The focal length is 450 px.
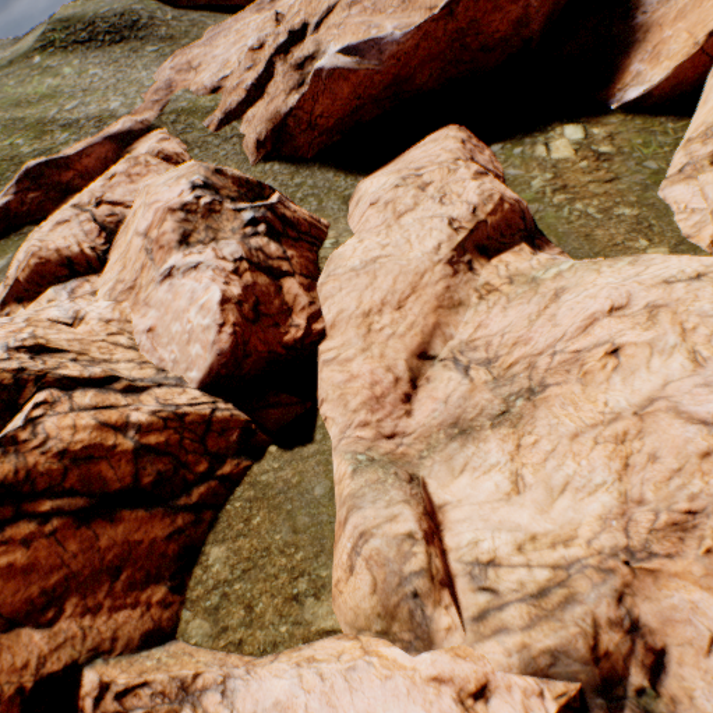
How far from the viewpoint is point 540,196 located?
29010mm

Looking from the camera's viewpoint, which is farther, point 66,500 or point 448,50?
point 448,50

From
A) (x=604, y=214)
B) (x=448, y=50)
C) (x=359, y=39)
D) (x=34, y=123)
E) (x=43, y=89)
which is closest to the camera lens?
(x=604, y=214)

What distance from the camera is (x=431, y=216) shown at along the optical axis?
24.1 m

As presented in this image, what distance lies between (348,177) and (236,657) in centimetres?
2988

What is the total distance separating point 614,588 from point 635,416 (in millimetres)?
5037

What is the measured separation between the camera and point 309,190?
32.6 meters

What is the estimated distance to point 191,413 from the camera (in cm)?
1751

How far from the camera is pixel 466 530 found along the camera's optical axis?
14856mm

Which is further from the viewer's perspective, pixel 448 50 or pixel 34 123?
pixel 34 123

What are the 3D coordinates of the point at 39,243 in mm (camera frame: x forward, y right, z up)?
(25505, -18891, 6696)

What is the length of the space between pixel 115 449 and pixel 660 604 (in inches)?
685

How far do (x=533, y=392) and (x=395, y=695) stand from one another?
34.6 ft

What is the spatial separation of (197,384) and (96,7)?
69861 millimetres

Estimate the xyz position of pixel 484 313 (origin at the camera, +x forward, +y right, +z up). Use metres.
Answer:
(20.59, 5.66, 1.88)

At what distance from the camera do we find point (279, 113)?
34.2 metres

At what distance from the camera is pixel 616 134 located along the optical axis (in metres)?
32.6

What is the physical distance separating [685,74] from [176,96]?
136 ft

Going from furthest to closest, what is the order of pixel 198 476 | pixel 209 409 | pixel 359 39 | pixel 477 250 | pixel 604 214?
pixel 359 39 → pixel 604 214 → pixel 477 250 → pixel 209 409 → pixel 198 476

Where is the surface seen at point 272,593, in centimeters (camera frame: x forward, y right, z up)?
(1493, -293, -825)

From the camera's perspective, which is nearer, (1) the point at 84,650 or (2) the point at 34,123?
(1) the point at 84,650

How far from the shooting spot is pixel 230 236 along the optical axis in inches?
881

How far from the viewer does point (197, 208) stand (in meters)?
22.6
